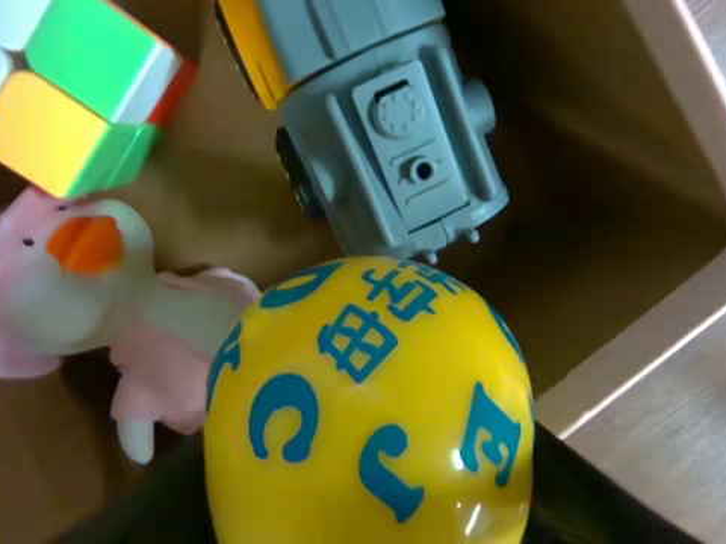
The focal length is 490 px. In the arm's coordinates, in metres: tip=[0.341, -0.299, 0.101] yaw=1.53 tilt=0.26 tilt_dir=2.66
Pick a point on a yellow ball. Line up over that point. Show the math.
Yellow ball: pixel (366, 401)
Spot straight below the gripper: (343, 298)
Error right in the picture: about -0.003 m
Error up in the picture: about 0.023 m (as if seen from straight overhead; perspective puts the point's pixel below the landing spot)
Picture right, in the arm's axes = (cos(yaw), sin(yaw)) = (cos(1.53), sin(1.53)) = (0.041, 0.999)
Picture up, in the arm's axes = (-sin(yaw), cos(yaw)) = (-0.999, 0.041)
Move = error right * picture right + error up * picture up = -0.003 * (0.041, 0.999) + 0.023 * (-0.999, 0.041) = (-0.023, -0.002) m
Goal = tip + move = (0.341, -0.299) + (-0.023, -0.002) = (0.318, -0.301) m
Length of the move = sqrt((-0.023)^2 + (-0.002)^2) = 0.023 m
Lined up to begin with (within 0.02 m)? 0.023 >= 0.02, so no
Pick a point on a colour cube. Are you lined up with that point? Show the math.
Colour cube: pixel (34, 76)
Spot straight below the gripper: (343, 298)
Error right in the picture: about -0.079 m
Error up in the picture: about 0.075 m
Picture right, in the arm's axes = (cos(yaw), sin(yaw)) = (cos(1.53), sin(1.53)) = (0.041, 0.999)
Picture up, in the arm's axes = (-sin(yaw), cos(yaw)) = (-0.999, 0.041)
Move = error right * picture right + error up * picture up = -0.079 * (0.041, 0.999) + 0.075 * (-0.999, 0.041) = (-0.078, -0.076) m
Goal = tip + move = (0.341, -0.299) + (-0.078, -0.076) = (0.263, -0.375) m
Length of the move = sqrt((-0.078)^2 + (-0.076)^2) = 0.109 m
Lined up (within 0.02 m)? 0.109 >= 0.02, so no
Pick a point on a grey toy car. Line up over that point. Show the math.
Grey toy car: pixel (381, 129)
Spot straight below the gripper: (343, 298)
Error right in the picture: about 0.005 m
Error up in the picture: about 0.062 m
Picture right, in the arm's axes = (cos(yaw), sin(yaw)) = (cos(1.53), sin(1.53)) = (0.041, 0.999)
Picture up, in the arm's axes = (-sin(yaw), cos(yaw)) = (-0.999, 0.041)
Move = error right * picture right + error up * picture up = 0.005 * (0.041, 0.999) + 0.062 * (-0.999, 0.041) = (-0.062, 0.008) m
Goal = tip + move = (0.341, -0.299) + (-0.062, 0.008) = (0.279, -0.291) m
Length of the move = sqrt((-0.062)^2 + 0.008^2) = 0.063 m
Lined up to begin with (within 0.02 m)? 0.063 >= 0.02, so no
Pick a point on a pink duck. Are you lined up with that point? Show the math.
Pink duck: pixel (56, 287)
Spot straight below the gripper: (343, 298)
Error right in the picture: about -0.083 m
Error up in the picture: about 0.019 m
Picture right, in the arm's axes = (cos(yaw), sin(yaw)) = (cos(1.53), sin(1.53)) = (0.041, 0.999)
Picture up, in the arm's axes = (-sin(yaw), cos(yaw)) = (-0.999, 0.041)
Move = error right * picture right + error up * picture up = -0.083 * (0.041, 0.999) + 0.019 * (-0.999, 0.041) = (-0.022, -0.082) m
Goal = tip + move = (0.341, -0.299) + (-0.022, -0.082) = (0.319, -0.381) m
Length of the move = sqrt((-0.022)^2 + (-0.082)^2) = 0.085 m
Lined up (within 0.02 m)? 0.085 >= 0.02, so no
